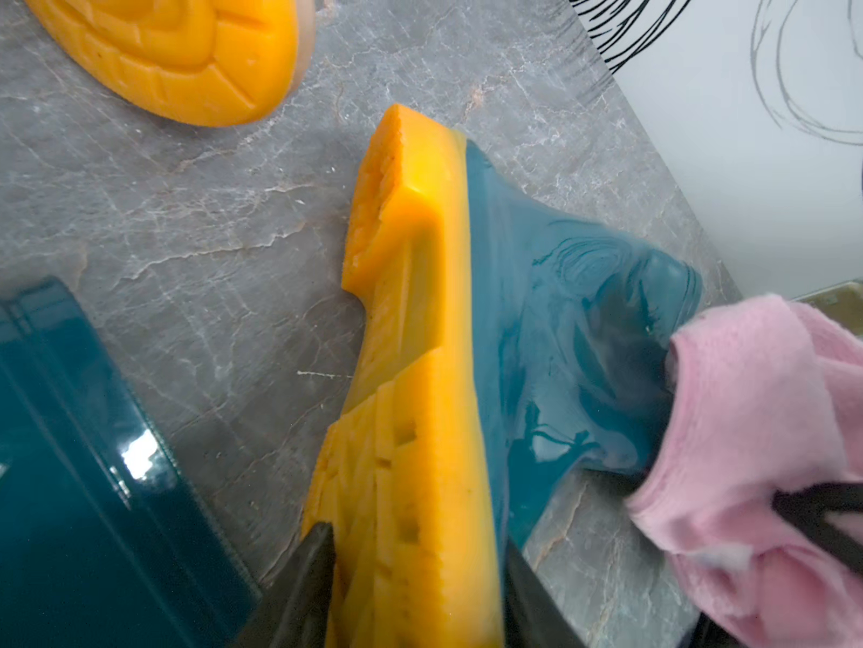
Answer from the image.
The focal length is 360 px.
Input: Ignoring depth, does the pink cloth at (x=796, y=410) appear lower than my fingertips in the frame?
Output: no
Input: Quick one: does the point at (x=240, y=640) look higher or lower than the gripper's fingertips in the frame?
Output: lower
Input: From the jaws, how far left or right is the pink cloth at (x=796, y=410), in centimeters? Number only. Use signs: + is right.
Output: 17.6
